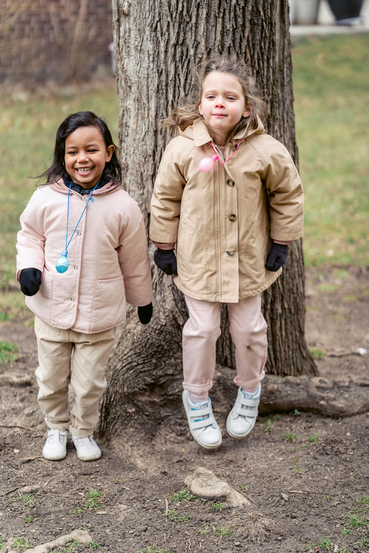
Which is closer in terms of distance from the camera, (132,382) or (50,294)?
(50,294)

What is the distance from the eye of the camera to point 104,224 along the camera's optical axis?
2594mm

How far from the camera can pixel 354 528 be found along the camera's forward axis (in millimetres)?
2492

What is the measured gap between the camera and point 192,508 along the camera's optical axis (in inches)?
103

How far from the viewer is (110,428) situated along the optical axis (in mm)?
3146

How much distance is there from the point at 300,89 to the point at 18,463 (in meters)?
9.80

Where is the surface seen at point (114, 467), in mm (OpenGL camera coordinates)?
(-371, -1005, -2924)

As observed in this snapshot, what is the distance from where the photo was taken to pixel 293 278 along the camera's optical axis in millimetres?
3408

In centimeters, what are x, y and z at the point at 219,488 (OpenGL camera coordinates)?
(17, -103, -270)

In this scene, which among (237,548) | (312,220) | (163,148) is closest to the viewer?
(237,548)

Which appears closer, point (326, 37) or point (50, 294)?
point (50, 294)

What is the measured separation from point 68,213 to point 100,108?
751cm

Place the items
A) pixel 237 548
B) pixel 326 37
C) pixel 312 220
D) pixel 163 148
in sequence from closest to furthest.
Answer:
1. pixel 237 548
2. pixel 163 148
3. pixel 312 220
4. pixel 326 37

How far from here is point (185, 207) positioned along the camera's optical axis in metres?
2.65

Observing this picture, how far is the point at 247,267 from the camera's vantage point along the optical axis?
271cm

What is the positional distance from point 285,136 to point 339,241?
3181 millimetres

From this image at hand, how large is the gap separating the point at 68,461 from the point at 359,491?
4.87 feet

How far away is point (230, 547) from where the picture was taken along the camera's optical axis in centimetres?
238

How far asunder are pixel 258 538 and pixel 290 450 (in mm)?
727

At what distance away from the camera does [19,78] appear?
10656mm

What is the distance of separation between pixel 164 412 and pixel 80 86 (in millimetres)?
9050

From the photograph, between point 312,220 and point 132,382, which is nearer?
point 132,382

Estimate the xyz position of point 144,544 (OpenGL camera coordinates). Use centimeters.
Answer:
(-17, -116, -240)
